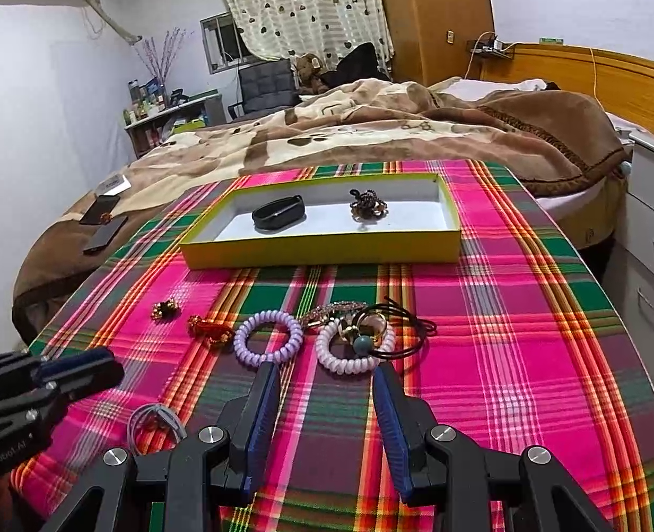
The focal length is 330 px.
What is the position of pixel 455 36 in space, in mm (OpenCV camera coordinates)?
(823, -1492, 1601)

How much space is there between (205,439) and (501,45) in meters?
2.184

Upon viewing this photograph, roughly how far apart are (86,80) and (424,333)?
2.640 metres

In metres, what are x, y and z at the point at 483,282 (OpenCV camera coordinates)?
(0.132, 0.012, 0.254)

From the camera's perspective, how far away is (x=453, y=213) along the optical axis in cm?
30.0

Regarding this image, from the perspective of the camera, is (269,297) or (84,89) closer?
(269,297)

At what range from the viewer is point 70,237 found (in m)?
0.646

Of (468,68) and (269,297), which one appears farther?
(468,68)

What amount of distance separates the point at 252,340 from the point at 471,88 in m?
1.752

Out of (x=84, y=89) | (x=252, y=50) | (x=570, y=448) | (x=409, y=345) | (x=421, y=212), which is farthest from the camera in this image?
(x=252, y=50)

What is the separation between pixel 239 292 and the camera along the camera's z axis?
0.959 feet

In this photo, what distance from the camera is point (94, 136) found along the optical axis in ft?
5.667

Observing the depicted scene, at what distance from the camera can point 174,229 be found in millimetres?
448

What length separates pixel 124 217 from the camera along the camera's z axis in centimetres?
73.2

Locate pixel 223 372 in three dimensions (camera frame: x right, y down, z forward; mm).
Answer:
(-74, 75, 215)

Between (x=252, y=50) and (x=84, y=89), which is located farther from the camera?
(x=252, y=50)

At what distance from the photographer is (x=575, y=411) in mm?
140

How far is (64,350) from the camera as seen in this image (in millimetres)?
253

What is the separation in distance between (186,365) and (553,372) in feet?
0.862

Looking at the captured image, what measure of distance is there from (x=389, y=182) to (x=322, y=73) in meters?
2.389

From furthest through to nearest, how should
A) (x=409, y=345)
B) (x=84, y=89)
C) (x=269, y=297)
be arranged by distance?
1. (x=84, y=89)
2. (x=269, y=297)
3. (x=409, y=345)

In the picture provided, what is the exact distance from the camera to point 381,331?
0.732 feet

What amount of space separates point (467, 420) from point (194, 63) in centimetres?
310.9
